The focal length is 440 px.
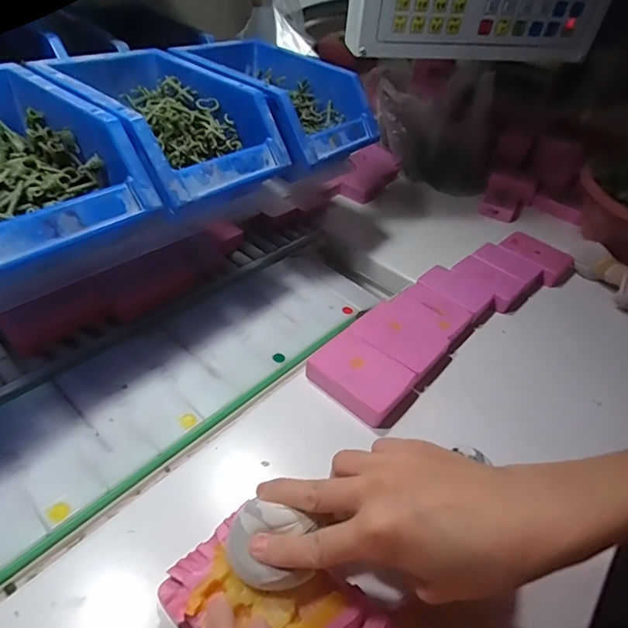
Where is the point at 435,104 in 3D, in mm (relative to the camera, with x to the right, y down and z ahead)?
(184, -318, 666)

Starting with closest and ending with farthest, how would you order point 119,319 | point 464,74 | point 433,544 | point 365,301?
1. point 433,544
2. point 119,319
3. point 365,301
4. point 464,74

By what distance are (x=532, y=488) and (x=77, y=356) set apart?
347mm

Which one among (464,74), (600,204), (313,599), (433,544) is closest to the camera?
(433,544)

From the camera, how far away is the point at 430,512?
0.202 m

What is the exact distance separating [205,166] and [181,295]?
15.9 cm

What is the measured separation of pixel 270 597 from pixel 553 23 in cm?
54.9

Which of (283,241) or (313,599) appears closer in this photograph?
(313,599)

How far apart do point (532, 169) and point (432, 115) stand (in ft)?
0.586

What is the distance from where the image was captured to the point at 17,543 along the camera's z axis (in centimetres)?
26.1

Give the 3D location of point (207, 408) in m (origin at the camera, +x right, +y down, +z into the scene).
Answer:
(-0.083, 0.074, 0.342)

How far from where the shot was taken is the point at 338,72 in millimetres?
450

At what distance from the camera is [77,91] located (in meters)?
0.313

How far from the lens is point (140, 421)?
326 mm

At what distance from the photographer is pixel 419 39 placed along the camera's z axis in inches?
16.64

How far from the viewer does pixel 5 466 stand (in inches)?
11.53

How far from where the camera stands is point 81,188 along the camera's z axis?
30.4 cm

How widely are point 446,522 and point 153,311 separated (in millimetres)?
328

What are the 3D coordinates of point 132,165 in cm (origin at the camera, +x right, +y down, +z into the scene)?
(-12.1, -9.9, 29.3)

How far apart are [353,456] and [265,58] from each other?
44.2cm

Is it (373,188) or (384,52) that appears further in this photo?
(373,188)

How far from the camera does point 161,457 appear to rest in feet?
1.023
